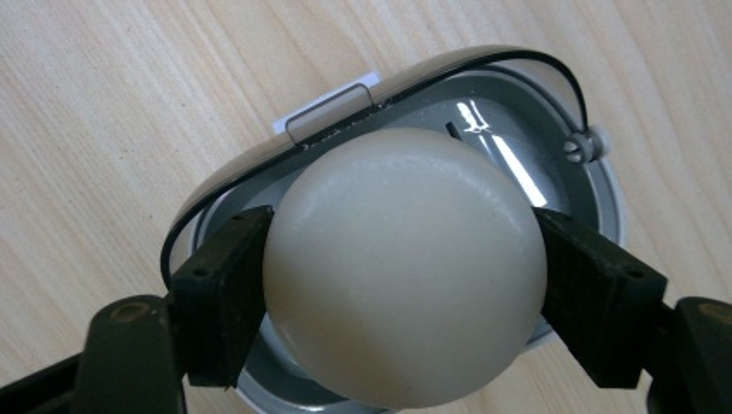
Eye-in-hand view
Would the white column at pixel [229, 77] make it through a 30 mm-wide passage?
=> This photo doesn't show any white column.
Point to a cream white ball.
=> [403, 266]
